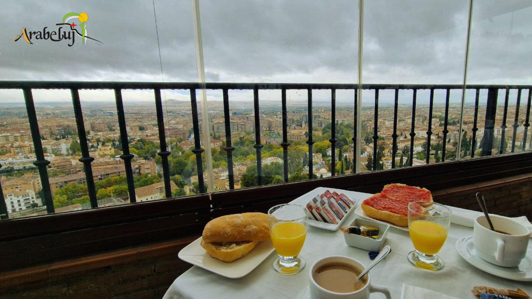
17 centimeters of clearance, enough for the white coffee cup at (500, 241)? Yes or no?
yes
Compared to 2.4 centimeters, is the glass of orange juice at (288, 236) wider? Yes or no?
yes
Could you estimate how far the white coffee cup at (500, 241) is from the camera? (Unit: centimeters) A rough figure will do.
~46 centimeters
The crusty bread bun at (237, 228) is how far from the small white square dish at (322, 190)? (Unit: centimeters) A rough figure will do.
~34 centimeters
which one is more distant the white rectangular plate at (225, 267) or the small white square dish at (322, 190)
the small white square dish
